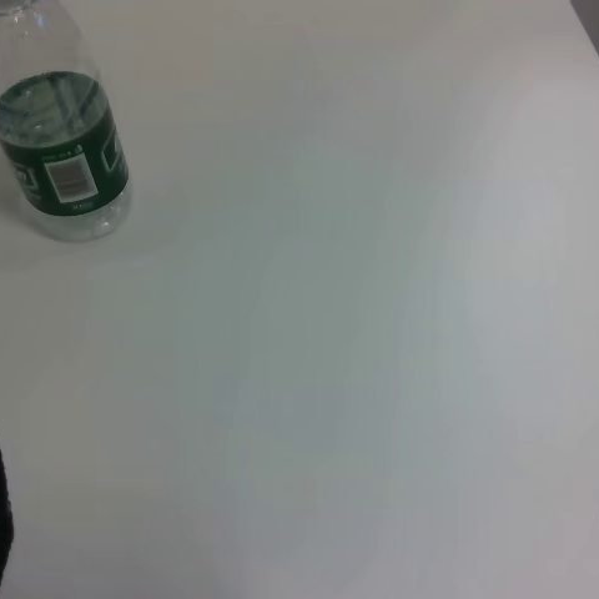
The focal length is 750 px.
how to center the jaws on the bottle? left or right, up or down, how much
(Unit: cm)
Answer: left: 12 cm and up: 4 cm
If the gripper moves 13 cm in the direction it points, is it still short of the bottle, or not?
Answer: yes
